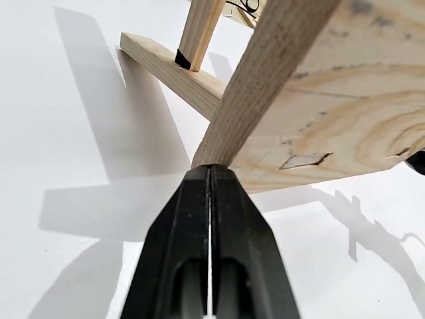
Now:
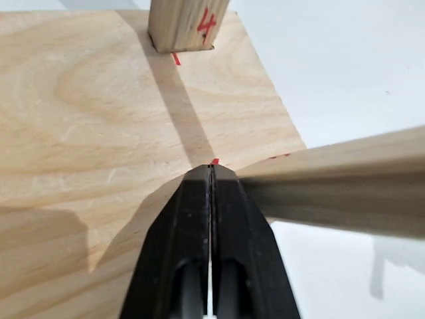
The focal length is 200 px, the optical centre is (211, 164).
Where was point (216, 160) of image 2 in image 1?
hidden
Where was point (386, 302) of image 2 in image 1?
[314, 284]
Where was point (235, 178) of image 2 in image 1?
on the gripper
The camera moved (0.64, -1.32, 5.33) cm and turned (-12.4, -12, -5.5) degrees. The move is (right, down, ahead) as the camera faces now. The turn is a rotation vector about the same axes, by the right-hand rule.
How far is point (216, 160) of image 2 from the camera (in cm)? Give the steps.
In image 1: hidden, so can't triangulate
Depth by eye ≈ 12.2 cm
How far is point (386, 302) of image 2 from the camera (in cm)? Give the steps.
In image 1: (314, 284)
Lens distortion: small
Without the rotation = (314, 284) rotated by (12.4, 12, 5.5) degrees = (348, 253)
Shift in y = 253 − 302 = -49 px
Pixels from centre = 253 − 164 = 89 px
Depth = (focal length × move down − pixels from centre × move ahead) / shift = (200 × (-1.32) − 89 × 5.33) / (-49) = (-264 − 474.37) / (-49) = -738.37 / (-49) = 15.1 cm
